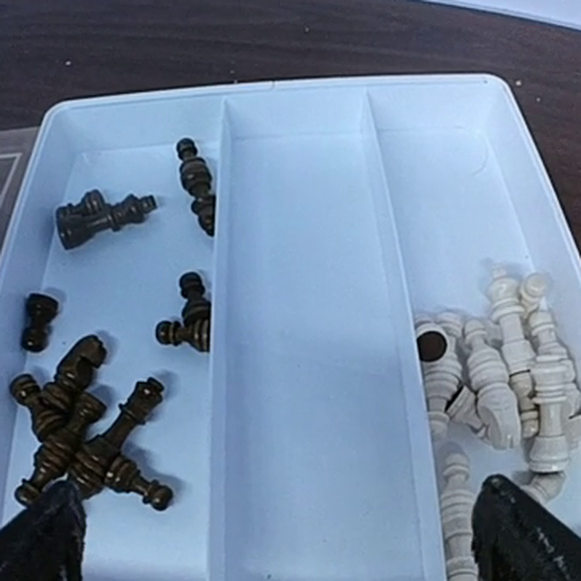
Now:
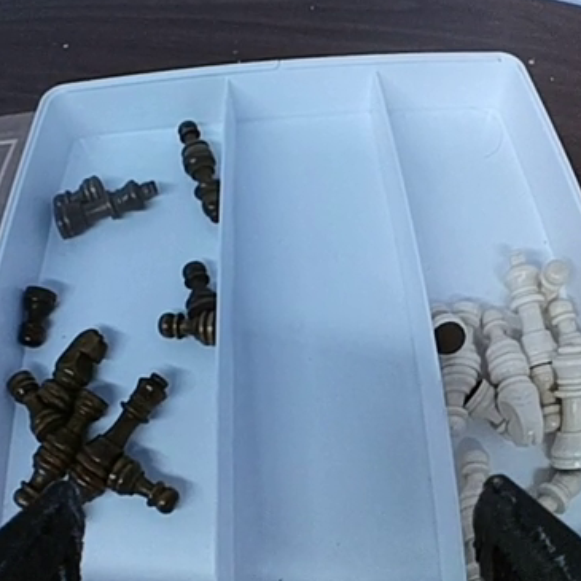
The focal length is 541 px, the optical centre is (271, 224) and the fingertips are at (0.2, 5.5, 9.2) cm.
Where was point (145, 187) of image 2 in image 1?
[144, 201]
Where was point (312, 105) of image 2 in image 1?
[305, 125]
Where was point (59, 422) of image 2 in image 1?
[60, 423]
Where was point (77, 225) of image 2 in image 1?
[78, 236]
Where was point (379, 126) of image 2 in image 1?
[368, 145]
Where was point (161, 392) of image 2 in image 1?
[157, 396]
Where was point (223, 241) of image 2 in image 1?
[218, 253]
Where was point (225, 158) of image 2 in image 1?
[221, 174]
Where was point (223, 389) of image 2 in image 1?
[217, 393]
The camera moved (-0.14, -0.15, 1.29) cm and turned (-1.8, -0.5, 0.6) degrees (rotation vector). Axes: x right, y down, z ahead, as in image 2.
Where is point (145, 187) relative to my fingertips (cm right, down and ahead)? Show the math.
Same point in image 1: (144, 201)
Lens distortion: small
With the camera's turn undone = (144, 201) rotated by (1.8, 0.5, -0.6) degrees = (148, 185)
Disparity in x = 148 - 145 = 3 px, too small to triangulate
Depth by eye ~ 26.8 cm
Right of the camera ~ -6.4 cm
Down from the camera ~ -1.9 cm
Offset = (right, down, depth) - fingertips = (-6.4, -1.9, 26.8) - (0.2, 5.5, 9.2) = (-6.6, -7.4, 17.6) cm
Between the fingers? no
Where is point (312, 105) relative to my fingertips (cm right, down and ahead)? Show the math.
Same point in image 1: (305, 125)
Lens distortion: small
With the camera's turn undone = (305, 125) rotated by (1.8, 0.5, -0.6) degrees = (309, 107)
Disparity in x = 309 - 312 = -3 px, too small to triangulate
Depth by eye ~ 29.7 cm
Right of the camera = (x - centre x) * depth / focal length = (312 - 271) * 29.7 / 541 = 2.3 cm
Down from the camera = (y - centre y) * depth / focal length = (105 - 224) * 29.7 / 541 = -6.5 cm
Offset = (right, down, depth) - fingertips = (2.3, -6.5, 29.7) - (0.2, 5.5, 9.2) = (2.1, -12.0, 20.5) cm
Between the fingers? no
